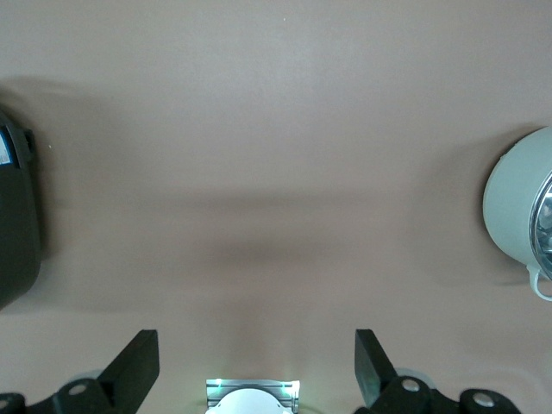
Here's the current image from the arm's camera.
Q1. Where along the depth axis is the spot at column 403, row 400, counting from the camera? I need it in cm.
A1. Looking through the camera, the spot at column 403, row 400 is about 9.7cm away.

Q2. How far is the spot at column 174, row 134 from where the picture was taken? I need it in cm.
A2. Measured from the camera, the spot at column 174, row 134 is 54.9cm away.

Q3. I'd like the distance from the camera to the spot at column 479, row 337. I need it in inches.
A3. The distance from the camera to the spot at column 479, row 337 is 26.1in.

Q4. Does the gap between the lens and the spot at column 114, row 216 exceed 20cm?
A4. Yes.

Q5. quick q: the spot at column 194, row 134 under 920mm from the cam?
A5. Yes.

